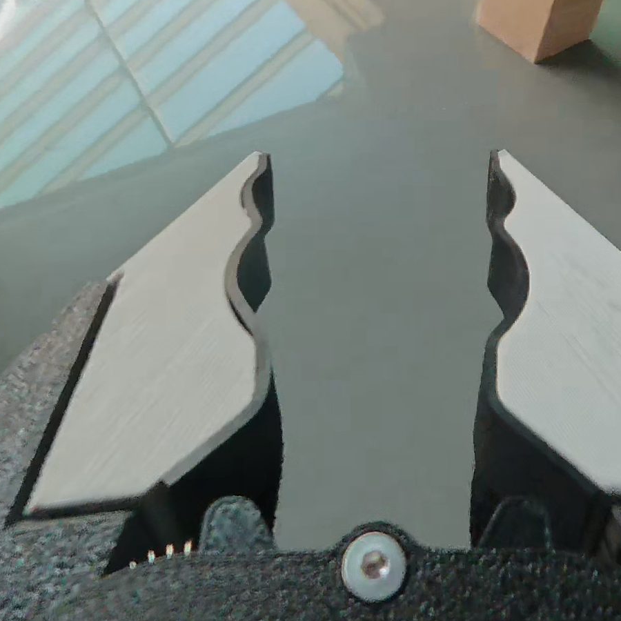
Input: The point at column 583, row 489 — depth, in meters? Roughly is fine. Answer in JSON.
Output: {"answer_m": 0.06}
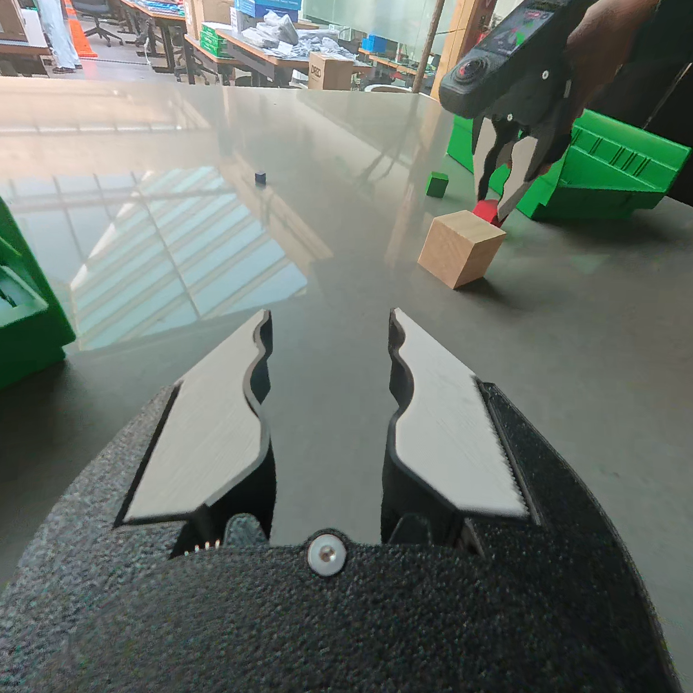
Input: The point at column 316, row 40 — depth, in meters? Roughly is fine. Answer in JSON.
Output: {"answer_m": 2.35}
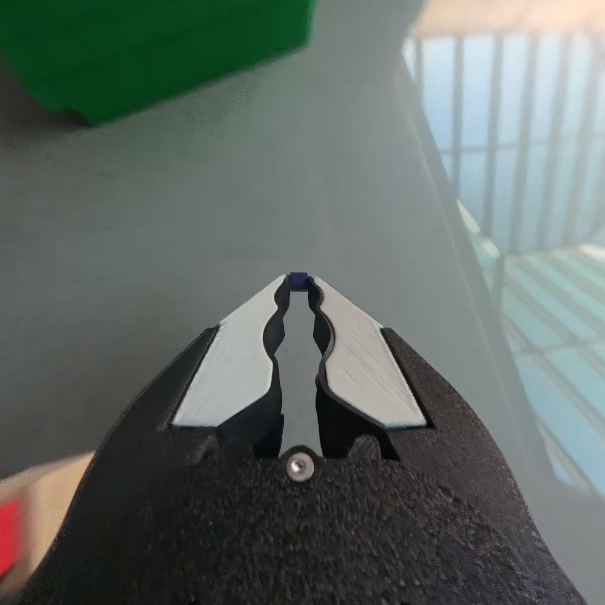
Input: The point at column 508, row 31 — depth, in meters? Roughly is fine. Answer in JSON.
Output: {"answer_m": 0.33}
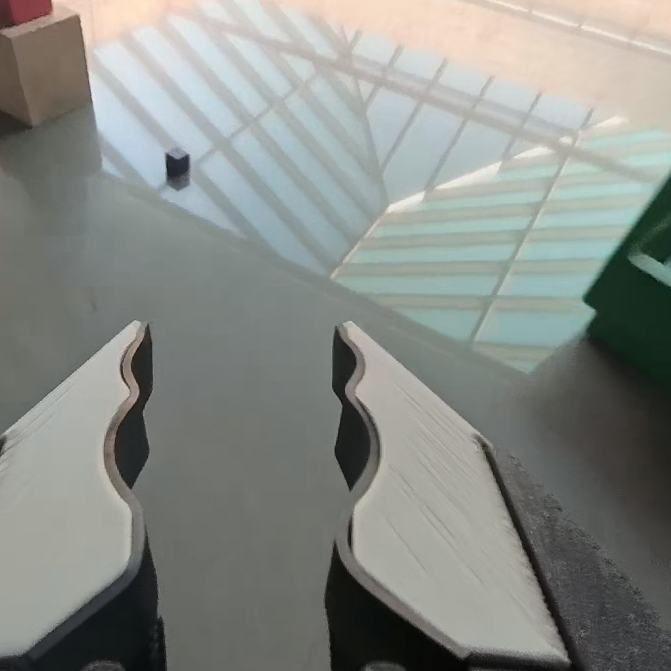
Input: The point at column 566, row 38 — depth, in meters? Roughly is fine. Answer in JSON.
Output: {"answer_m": 0.55}
